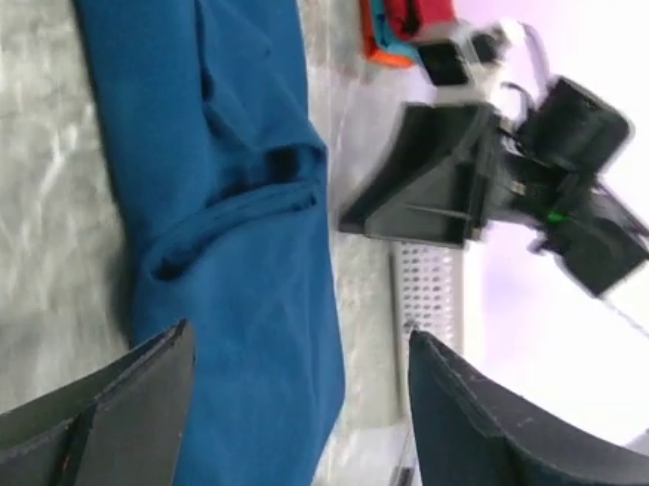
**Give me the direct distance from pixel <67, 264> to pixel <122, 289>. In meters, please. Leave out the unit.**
0.028

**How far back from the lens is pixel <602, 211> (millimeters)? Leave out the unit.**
443

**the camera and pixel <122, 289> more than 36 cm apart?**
No.

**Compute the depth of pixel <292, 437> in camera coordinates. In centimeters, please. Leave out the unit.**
32.1

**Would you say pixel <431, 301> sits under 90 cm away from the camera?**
Yes.

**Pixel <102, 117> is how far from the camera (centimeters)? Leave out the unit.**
20.0

